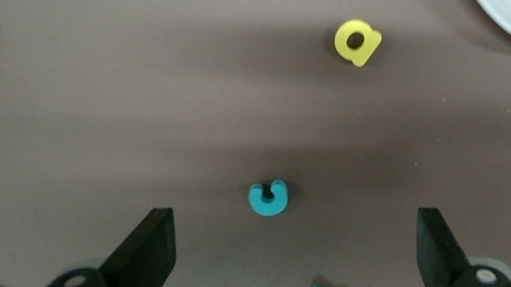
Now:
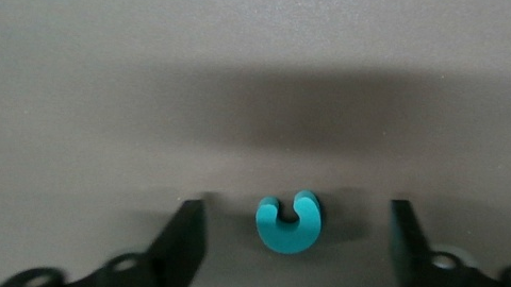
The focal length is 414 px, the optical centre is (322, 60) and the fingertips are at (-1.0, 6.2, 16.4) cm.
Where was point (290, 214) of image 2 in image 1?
[269, 193]
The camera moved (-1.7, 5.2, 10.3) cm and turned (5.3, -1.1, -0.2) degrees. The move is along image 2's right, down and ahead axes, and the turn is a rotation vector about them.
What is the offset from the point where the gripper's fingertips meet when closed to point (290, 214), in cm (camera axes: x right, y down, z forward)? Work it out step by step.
In image 1: (269, 193)
Lens distortion: small
Without the rotation = (269, 193) rotated by (-5.3, 1.1, 0.2) degrees = (275, 236)
Disparity in y = 236 - 214 = 22 px
Pixels from centre = 236 - 60 = 176 px
Depth = (focal length · move down - pixels from centre · move ahead) / disparity = (414 · 5.2 - 176 · 10.3) / 22 = (2152.8 - 1812.8) / 22 = 340 / 22 = 15.5 cm
Right of the camera = (x - centre x) · depth / focal length = (290 - 322) · 15.5 / 414 = -1.2 cm
Down from the camera = (y - centre y) · depth / focal length = (214 - 60) · 15.5 / 414 = 5.8 cm
Offset = (right, down, depth) - fingertips = (-1.2, 5.8, 15.5) - (-1.0, 6.2, 16.4) = (-0.2, -0.4, -0.9) cm
Between the fingers? yes
